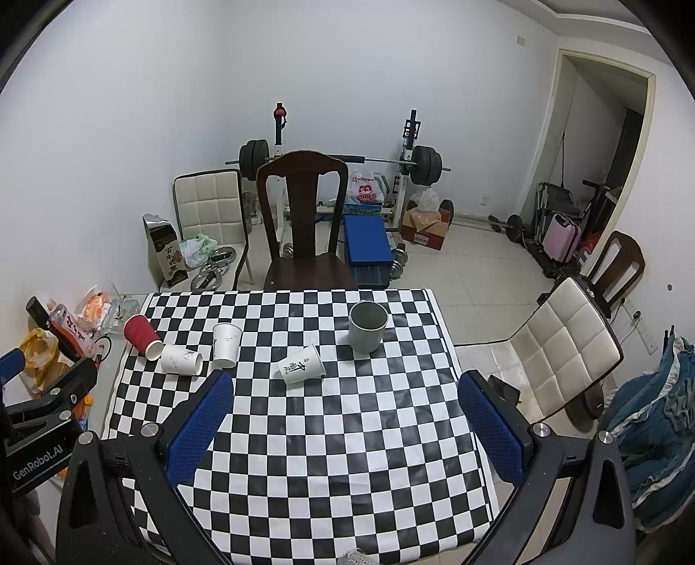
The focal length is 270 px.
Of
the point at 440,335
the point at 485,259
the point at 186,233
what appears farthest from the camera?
the point at 485,259

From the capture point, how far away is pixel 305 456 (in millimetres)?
462

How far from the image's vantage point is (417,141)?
6.620 feet

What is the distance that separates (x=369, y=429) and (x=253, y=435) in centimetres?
24.6

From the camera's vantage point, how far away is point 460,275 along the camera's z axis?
6.701ft

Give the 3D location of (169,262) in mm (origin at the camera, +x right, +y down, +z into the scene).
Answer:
(-843, -151, 1078)

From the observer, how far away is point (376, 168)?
7.213ft

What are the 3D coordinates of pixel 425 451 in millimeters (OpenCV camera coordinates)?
(168, 332, 479)

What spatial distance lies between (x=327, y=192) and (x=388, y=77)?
1190 millimetres

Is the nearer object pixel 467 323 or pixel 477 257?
pixel 467 323

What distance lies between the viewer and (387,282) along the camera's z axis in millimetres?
1821

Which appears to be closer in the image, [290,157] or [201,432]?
[201,432]

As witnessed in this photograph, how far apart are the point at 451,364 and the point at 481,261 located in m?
1.904

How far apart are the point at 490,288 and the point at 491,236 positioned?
908 millimetres

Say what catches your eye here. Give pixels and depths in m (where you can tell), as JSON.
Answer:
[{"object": "red ribbed cup", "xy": [142, 337], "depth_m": 0.535}, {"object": "white padded chair", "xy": [564, 347], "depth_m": 0.746}, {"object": "white cup", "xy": [226, 340], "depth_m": 0.566}, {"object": "grey cup", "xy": [367, 326]}]

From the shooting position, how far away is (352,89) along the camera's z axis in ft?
5.433

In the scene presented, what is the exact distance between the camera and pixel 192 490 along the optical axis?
36.9cm

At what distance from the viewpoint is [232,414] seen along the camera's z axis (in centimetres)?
50.5
